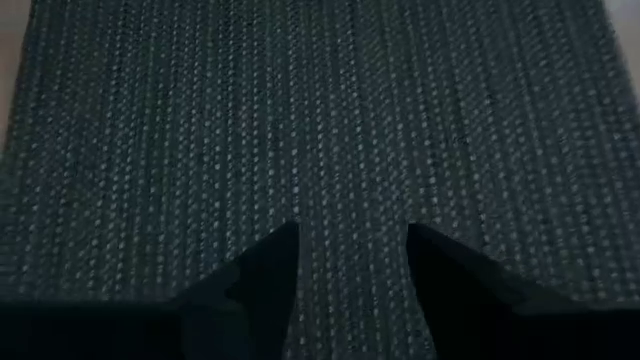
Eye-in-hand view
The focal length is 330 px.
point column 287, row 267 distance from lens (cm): 8.8
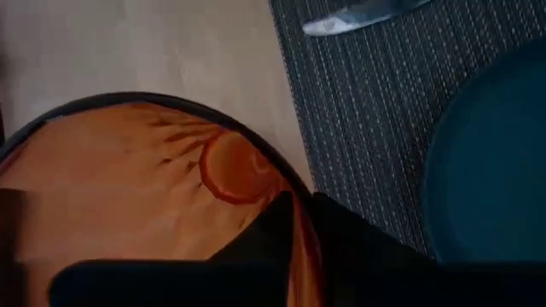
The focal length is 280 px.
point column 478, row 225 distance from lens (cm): 17.1
